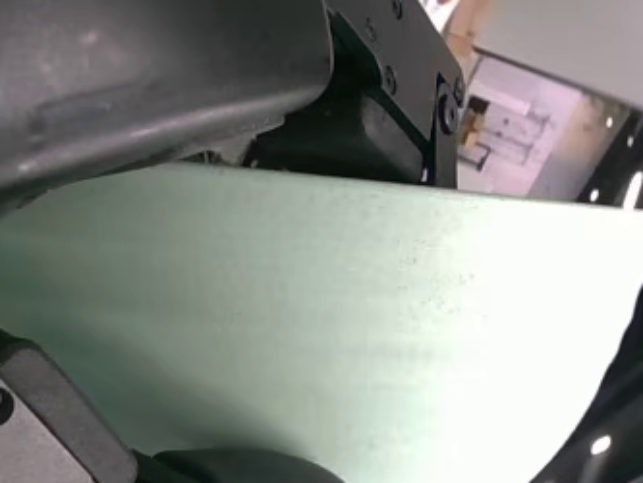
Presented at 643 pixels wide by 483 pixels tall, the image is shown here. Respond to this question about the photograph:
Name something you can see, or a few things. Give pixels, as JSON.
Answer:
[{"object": "bowl", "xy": [356, 360]}]

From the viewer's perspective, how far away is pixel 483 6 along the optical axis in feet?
4.273

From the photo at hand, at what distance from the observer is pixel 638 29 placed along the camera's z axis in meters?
1.264

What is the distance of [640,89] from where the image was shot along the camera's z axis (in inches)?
47.66

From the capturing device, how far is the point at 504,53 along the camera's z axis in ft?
4.122
